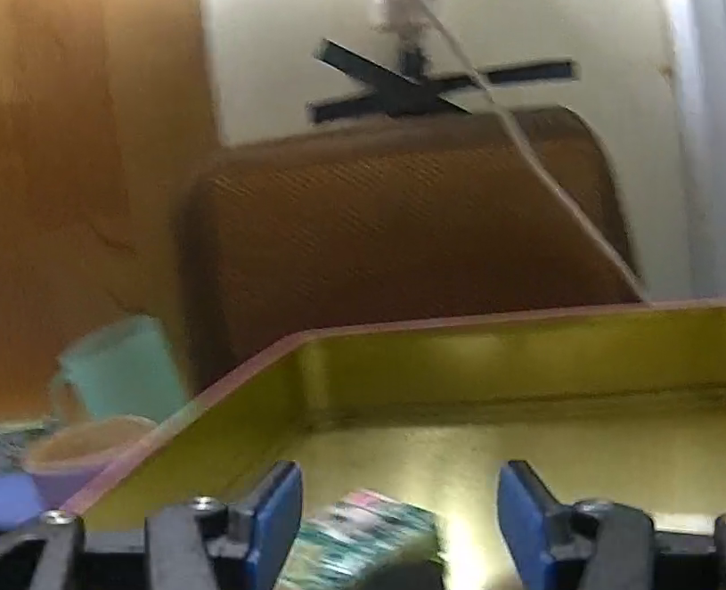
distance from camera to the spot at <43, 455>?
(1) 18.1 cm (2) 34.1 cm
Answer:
2
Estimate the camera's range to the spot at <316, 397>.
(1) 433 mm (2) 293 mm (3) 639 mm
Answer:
1
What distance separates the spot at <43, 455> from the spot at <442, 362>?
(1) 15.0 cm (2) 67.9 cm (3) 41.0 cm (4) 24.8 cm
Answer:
4
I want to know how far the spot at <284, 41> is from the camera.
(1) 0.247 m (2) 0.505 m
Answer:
2
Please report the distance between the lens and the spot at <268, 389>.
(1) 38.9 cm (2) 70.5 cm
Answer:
1
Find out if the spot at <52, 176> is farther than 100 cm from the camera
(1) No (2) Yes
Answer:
1
